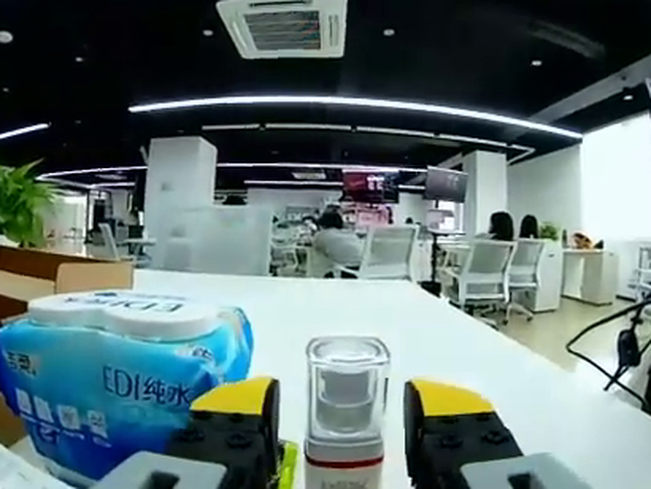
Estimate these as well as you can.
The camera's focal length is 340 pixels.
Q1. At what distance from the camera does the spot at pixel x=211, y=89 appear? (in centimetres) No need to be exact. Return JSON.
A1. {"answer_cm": 352}

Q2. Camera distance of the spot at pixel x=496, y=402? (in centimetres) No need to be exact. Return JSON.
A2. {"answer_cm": 27}

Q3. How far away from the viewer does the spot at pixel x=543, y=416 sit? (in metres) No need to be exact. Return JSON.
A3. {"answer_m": 0.23}

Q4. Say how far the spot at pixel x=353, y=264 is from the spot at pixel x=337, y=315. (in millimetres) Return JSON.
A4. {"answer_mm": 2118}

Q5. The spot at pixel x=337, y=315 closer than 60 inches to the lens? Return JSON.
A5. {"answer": true}

